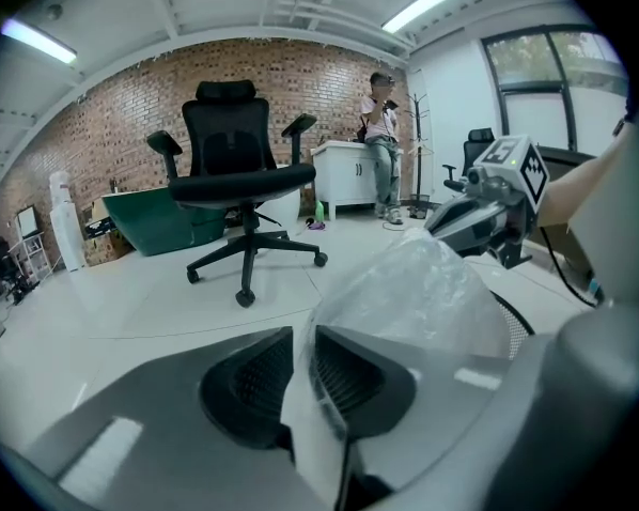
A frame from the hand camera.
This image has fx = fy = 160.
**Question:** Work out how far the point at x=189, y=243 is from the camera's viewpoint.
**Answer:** 113.6 cm

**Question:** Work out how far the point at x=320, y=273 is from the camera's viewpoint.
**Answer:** 73.0 cm

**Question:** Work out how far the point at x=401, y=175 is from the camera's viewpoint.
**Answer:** 234.3 cm

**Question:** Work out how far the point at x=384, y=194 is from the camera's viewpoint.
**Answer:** 153.4 cm

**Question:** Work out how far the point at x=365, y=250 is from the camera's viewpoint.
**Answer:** 95.6 cm

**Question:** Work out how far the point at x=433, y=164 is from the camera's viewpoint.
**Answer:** 202.1 cm

